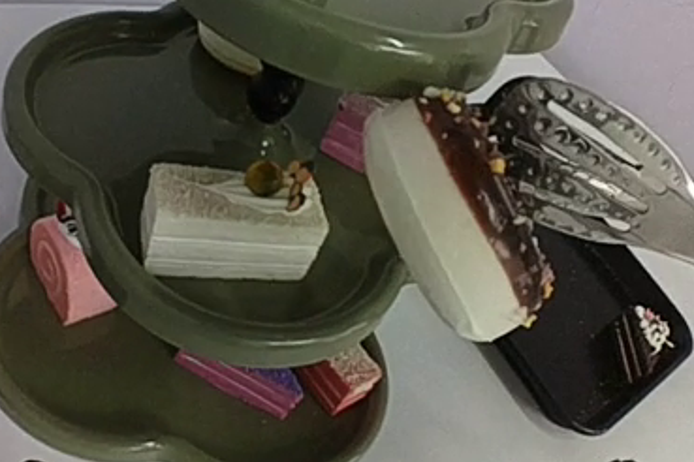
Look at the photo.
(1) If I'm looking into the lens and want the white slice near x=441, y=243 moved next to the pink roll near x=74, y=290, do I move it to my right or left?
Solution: Right.
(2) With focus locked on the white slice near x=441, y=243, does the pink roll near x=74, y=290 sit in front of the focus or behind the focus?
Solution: Behind the focus.
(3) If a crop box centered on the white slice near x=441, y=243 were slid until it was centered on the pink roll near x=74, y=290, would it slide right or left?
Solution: Left.
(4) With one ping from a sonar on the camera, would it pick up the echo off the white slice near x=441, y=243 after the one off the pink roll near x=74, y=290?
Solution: No.
